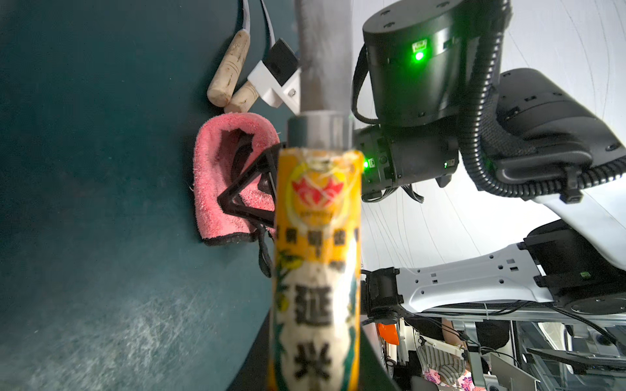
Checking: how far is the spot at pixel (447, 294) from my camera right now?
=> 14.5 in
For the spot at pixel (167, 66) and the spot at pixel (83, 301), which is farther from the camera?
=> The spot at pixel (167, 66)
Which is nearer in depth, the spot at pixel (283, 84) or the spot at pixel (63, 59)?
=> The spot at pixel (63, 59)
